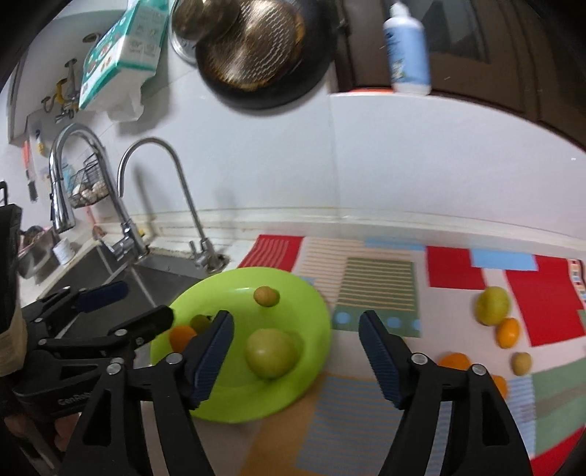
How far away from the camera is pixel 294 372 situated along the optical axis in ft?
0.65

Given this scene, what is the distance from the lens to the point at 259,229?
1.416ft

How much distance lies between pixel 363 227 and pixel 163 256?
45.3 cm

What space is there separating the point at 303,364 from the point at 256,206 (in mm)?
309

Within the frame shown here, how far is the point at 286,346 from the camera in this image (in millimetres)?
195

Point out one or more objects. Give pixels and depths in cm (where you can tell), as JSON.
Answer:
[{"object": "tan fruit", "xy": [521, 363]}, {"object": "yellow-green fruit", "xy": [493, 306]}, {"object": "pale green apple", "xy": [271, 352], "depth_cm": 18.8}]

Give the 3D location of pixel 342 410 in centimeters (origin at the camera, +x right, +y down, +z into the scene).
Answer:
(4.3, 14.7, 16.9)

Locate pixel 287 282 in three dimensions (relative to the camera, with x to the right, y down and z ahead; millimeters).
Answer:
(-11, 41, 300)

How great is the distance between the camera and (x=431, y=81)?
0.24m

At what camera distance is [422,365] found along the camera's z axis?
6.7 cm

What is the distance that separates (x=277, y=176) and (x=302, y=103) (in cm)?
13.4

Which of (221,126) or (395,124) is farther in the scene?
(221,126)

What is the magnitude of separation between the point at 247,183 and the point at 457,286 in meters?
0.39

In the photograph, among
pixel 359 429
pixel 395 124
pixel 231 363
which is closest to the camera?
pixel 359 429

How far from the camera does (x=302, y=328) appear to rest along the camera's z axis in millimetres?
244

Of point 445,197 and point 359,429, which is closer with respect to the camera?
point 359,429

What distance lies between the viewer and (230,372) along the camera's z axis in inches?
8.34

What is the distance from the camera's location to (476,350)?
0.586 ft
